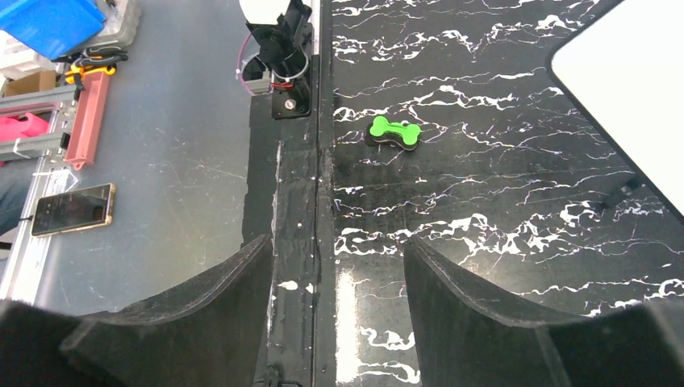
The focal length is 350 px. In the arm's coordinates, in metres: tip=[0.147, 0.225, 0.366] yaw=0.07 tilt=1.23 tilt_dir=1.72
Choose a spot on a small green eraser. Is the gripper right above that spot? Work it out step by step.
Small green eraser: at (398, 133)
Where the gripper would land: (388, 297)
Offset right in the image ≈ 0.029 m
Offset up in the image ≈ 0.233 m
Image right, in the arm's axes = (cos(yaw), sin(yaw)) = (cos(0.07), sin(0.07)) = (0.998, 0.070)
Image up, in the arm's axes = (-sin(yaw), cos(yaw)) = (-0.070, 0.998)
Move = offset right × image right + offset up × image up = 0.029 × (0.998, 0.070) + 0.233 × (-0.070, 0.998) = (0.013, 0.235) m
Goal = tip + move = (0.147, 0.225) + (0.013, 0.235) = (0.160, 0.460) m
Distance to move = √(0.013² + 0.235²) = 0.235 m
Lined up (within 0.02 m)? 0.235 ≥ 0.02, so no
